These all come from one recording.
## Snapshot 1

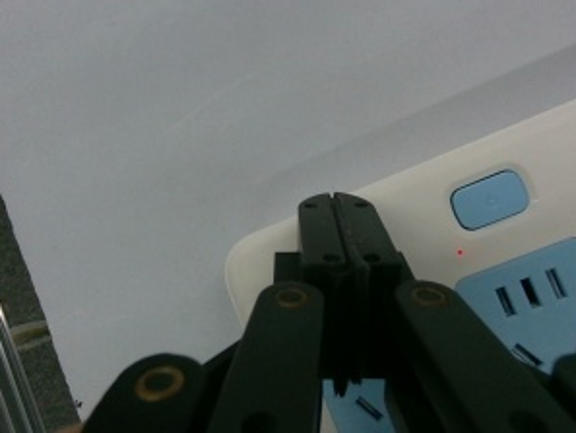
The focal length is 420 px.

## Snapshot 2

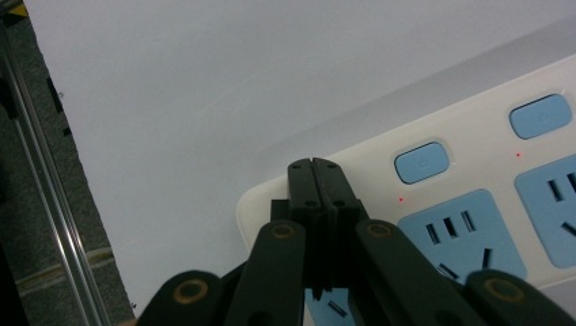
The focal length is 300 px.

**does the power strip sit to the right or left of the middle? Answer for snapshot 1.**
Right.

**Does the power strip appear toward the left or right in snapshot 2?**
Right.

